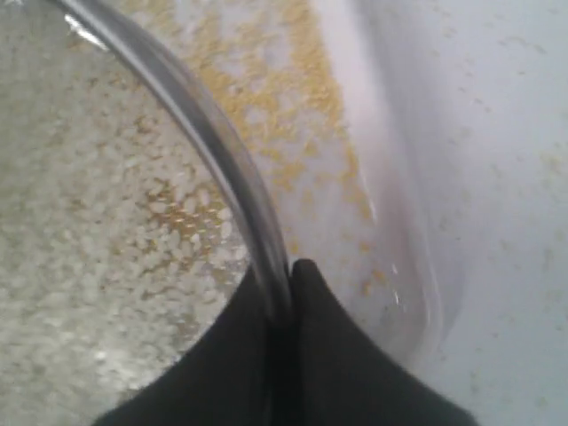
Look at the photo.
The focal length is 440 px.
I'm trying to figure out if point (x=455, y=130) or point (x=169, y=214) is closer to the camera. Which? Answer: Point (x=169, y=214).
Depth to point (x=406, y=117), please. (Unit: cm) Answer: Approximately 17.0 centimeters.
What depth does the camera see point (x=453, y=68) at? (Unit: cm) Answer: Approximately 16.6 centimeters.
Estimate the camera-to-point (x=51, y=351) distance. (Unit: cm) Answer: Approximately 15.0 centimeters.
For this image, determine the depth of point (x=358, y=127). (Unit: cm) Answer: Approximately 16.8 centimeters.
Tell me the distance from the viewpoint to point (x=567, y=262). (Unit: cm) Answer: Approximately 17.0 centimeters.
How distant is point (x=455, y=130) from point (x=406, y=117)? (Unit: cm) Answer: Approximately 1.9 centimeters.
